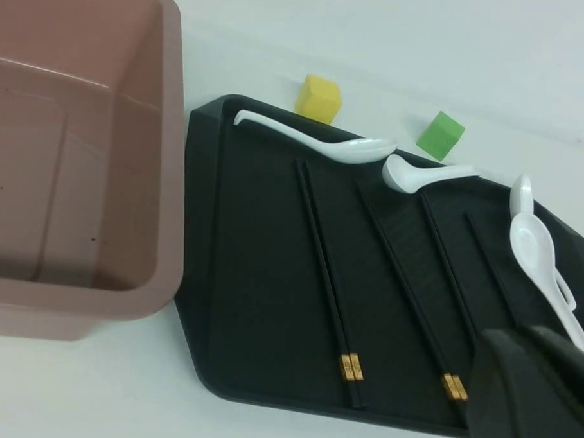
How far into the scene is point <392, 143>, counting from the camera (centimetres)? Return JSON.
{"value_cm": 57.6}

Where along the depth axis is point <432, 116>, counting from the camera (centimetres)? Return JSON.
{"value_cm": 72.9}

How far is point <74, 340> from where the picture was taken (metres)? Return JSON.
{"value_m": 0.336}

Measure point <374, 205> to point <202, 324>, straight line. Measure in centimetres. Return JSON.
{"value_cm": 22.8}

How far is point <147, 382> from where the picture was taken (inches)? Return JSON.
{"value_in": 13.6}

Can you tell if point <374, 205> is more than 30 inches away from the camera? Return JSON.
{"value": false}

